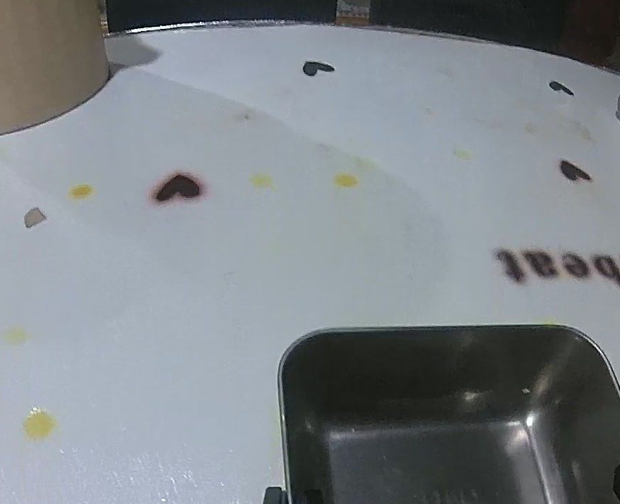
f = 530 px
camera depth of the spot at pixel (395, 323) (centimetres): 26
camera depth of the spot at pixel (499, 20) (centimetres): 90
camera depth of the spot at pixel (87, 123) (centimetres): 38
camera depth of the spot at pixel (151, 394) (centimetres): 22
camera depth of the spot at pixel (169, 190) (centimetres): 32
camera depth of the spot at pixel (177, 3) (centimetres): 83
